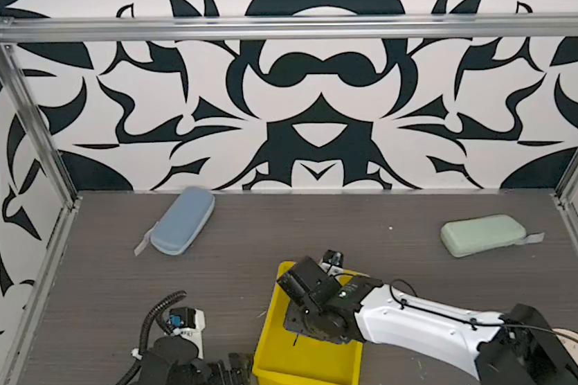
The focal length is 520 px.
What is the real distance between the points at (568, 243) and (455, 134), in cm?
34.9
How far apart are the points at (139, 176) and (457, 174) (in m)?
0.759
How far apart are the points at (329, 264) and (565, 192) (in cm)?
72.6
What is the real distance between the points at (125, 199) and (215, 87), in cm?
37.0
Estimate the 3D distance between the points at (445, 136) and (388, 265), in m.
0.316
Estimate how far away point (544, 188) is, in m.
1.280
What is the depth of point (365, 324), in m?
0.658
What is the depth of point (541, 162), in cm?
121.4
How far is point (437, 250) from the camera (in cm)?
114.3
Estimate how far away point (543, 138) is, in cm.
117.0
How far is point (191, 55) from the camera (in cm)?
101.8
